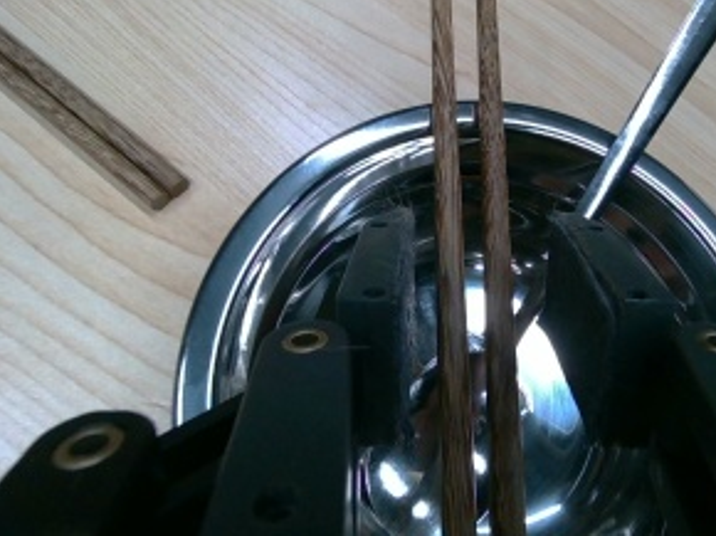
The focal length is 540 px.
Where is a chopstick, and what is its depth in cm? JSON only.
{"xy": [109, 146], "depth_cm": 16.6}
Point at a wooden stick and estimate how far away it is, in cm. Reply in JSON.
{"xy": [455, 381], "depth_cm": 8.1}
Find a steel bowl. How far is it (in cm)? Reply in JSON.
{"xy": [364, 174], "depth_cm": 12.9}
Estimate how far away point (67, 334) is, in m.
0.151
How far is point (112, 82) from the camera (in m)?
0.180
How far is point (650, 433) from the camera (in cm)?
7.5
